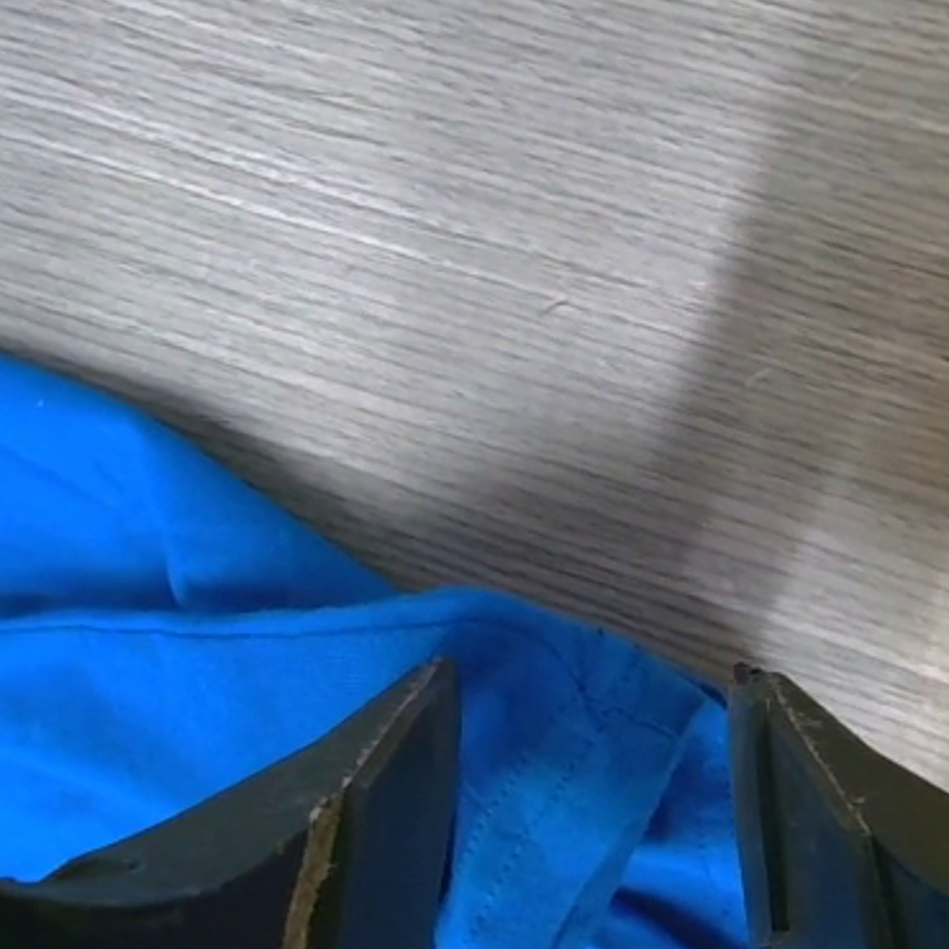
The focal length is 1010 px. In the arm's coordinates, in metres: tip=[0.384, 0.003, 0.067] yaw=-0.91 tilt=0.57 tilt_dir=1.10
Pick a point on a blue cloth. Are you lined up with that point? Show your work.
Blue cloth: pixel (60, 629)
Spot straight below the gripper: (595, 692)
Offset right in the picture ≈ -0.129 m
Offset up in the picture ≈ -0.020 m (measured in the arm's xy plane; from this camera angle, the point appears above the landing spot)
Picture right, in the arm's axes = (cos(yaw), sin(yaw)) = (cos(-0.91), sin(-0.91)) = (0.614, -0.790)
Picture up, in the arm's axes = (-sin(yaw), cos(yaw)) = (0.790, 0.614)
Move = offset right * picture right + offset up * picture up = -0.129 * (0.614, -0.790) + (-0.020) * (0.790, 0.614) = (-0.095, 0.090) m
Target = tip + move = (0.384, 0.003) + (-0.095, 0.090) = (0.289, 0.093) m
Distance to move = sqrt((-0.095)^2 + 0.090^2) = 0.131 m
Lined up (within 0.02 m)? 0.131 >= 0.02, so no
